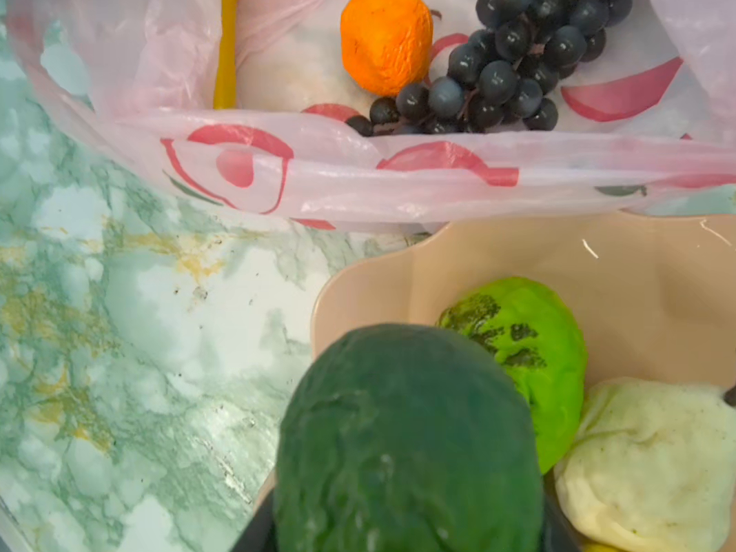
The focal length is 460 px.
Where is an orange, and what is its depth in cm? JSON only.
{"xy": [387, 18], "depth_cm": 22.9}
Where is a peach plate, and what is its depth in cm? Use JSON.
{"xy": [677, 290], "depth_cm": 21.1}
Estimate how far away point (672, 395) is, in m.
0.168
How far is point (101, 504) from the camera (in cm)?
25.5
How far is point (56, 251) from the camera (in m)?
0.283
